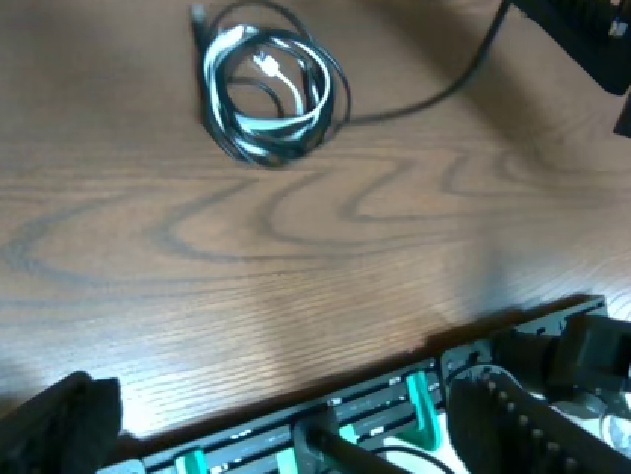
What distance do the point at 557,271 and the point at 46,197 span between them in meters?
0.609

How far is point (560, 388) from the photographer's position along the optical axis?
18.37 inches

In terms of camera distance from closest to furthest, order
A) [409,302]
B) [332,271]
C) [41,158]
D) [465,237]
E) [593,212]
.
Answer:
[41,158]
[332,271]
[409,302]
[465,237]
[593,212]

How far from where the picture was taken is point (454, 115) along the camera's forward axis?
59.8cm

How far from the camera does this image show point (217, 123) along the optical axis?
441mm

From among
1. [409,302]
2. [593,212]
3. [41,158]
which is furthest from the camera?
[593,212]

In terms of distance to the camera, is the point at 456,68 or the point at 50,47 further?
the point at 456,68

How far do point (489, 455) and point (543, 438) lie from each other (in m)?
0.021

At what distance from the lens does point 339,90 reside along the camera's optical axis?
0.519 meters

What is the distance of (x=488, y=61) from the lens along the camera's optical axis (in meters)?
0.637

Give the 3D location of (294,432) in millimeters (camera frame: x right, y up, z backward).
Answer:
(-19, -172, -434)

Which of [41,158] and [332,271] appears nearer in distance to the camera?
[41,158]

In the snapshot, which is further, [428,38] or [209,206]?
[428,38]

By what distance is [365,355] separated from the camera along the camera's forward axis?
0.504 m

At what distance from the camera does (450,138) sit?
591 millimetres

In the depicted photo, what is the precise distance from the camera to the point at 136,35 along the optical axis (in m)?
0.418

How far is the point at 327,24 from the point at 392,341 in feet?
1.120

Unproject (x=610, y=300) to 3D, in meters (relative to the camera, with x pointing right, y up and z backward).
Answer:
(0.415, -0.090, -0.715)

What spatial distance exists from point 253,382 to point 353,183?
22.1cm

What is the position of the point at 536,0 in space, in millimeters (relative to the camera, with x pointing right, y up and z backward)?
(83, 89, -188)

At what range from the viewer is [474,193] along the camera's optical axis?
602mm

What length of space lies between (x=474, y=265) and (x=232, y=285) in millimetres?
301

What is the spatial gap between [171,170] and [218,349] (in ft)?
0.531
